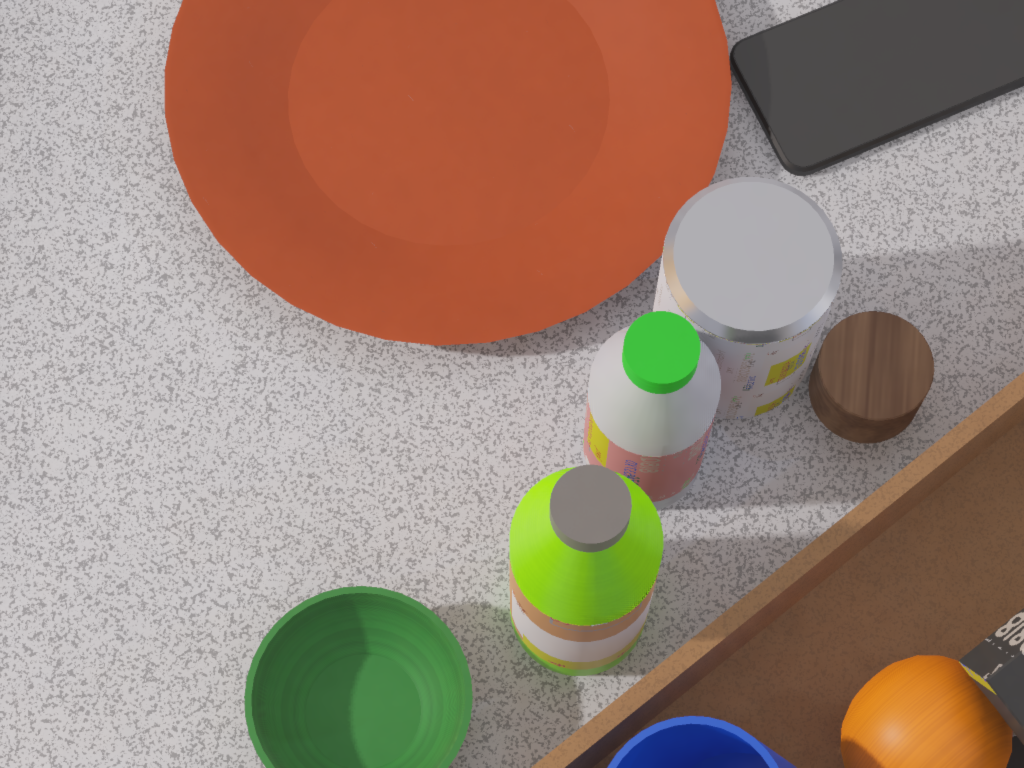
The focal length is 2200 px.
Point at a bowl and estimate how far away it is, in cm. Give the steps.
Location: (358, 685)
Endpoints: (247, 677), (470, 677)
Apparent span = 470 - 247 = 223 px
True span ≈ 9.3 cm
Depth = focal length · true span / apparent span = 2200 · 9.3 / 223 = 91.7 cm
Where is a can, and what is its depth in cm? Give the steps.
Location: (752, 285)
Endpoints: (660, 267), (822, 327)
Apparent span = √((822 - 660)² + (327 - 267)²) = 173 px
True span ≈ 7.1 cm
Depth = focal length · true span / apparent span = 2200 · 7.1 / 173 = 90.3 cm
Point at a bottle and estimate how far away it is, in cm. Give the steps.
Location: (583, 569)
Endpoints: (510, 570), (658, 570)
Apparent span = 658 - 510 = 148 px
True span ≈ 5.7 cm
Depth = focal length · true span / apparent span = 2200 · 5.7 / 148 = 84.7 cm
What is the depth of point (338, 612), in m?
0.94
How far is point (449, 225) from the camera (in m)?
1.02
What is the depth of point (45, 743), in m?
0.95
